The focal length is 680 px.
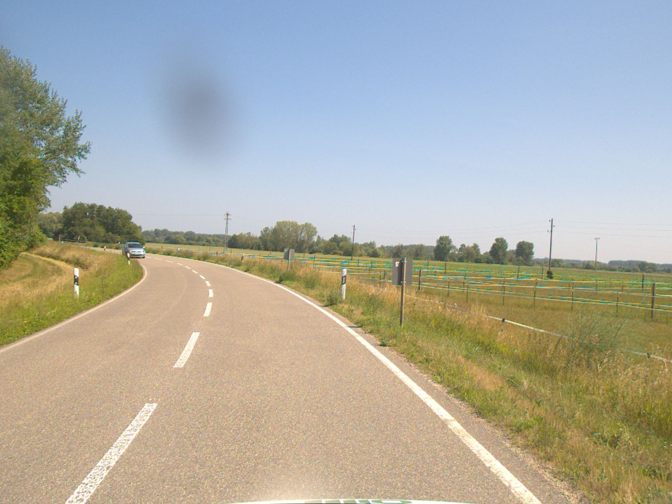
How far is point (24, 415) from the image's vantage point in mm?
6274

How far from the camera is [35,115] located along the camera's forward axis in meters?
47.3

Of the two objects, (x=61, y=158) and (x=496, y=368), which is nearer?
(x=496, y=368)

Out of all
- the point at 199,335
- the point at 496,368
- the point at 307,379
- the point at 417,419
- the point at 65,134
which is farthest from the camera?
the point at 65,134

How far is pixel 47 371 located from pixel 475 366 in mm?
5512

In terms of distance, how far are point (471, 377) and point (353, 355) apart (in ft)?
7.24

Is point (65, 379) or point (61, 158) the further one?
point (61, 158)

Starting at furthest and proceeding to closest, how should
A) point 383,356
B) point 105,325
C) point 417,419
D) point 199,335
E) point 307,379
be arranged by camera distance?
point 105,325 → point 199,335 → point 383,356 → point 307,379 → point 417,419

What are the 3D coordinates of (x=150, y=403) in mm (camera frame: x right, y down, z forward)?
(-1858, 1452, 6783)

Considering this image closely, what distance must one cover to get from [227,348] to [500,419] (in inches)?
207

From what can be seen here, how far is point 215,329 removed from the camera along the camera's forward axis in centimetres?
1274

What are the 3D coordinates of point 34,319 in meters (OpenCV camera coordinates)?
(-5.97, 1.28, 13.32)

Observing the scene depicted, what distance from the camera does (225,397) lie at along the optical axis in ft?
23.0

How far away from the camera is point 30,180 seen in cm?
4272

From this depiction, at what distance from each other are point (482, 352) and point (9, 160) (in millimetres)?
40520

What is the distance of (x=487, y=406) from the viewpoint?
6.57 m

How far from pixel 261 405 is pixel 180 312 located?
9.97 meters

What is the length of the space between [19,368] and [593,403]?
279 inches

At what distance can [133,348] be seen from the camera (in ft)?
34.2

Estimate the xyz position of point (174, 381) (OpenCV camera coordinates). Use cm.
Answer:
(-188, 144, 788)

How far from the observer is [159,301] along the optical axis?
1937 centimetres

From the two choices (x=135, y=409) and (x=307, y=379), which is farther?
(x=307, y=379)

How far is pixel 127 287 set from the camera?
84.8ft
